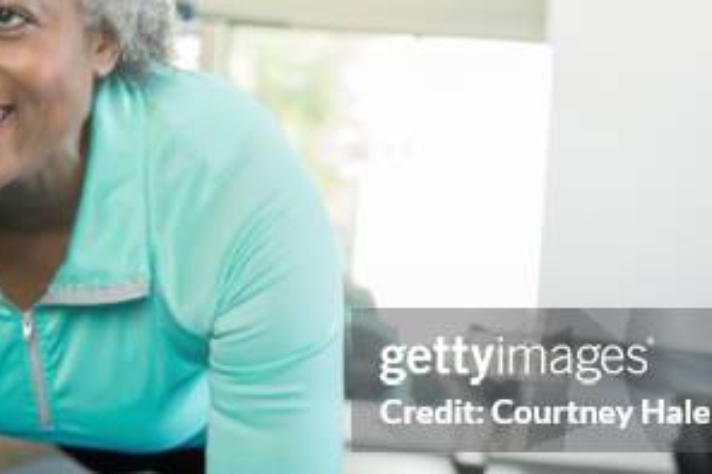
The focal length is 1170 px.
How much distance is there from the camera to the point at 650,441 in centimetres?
121

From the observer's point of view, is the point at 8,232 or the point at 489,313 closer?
the point at 8,232

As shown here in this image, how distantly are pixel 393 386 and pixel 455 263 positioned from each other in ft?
1.46

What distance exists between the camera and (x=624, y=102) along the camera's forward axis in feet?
4.27

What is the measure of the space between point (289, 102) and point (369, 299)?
359 centimetres

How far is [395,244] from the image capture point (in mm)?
1988

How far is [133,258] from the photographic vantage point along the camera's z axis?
3.38 ft

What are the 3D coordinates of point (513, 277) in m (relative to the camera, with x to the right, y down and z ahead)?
(0.18, 0.05, 1.39)

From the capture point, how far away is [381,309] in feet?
4.45

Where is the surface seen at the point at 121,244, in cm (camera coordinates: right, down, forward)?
(-21, 1, 103)

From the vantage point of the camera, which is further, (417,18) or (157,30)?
(417,18)

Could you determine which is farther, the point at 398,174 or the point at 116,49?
the point at 398,174

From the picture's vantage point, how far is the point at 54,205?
3.52 ft

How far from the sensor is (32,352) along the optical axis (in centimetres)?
108

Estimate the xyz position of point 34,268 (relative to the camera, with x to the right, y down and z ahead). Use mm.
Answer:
(-299, 29, 1067)

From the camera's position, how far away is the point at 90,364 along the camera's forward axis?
110 cm

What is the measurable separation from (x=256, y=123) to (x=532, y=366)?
1.31 feet

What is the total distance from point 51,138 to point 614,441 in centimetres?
63

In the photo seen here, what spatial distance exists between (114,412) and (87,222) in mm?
240

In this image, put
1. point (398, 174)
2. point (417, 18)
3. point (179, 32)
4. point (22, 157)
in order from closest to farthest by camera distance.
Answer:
point (22, 157) → point (179, 32) → point (398, 174) → point (417, 18)

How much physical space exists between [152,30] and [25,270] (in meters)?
0.25

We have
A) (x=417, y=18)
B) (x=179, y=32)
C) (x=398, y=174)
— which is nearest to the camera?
(x=179, y=32)

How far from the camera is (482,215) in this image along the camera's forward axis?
1.89m
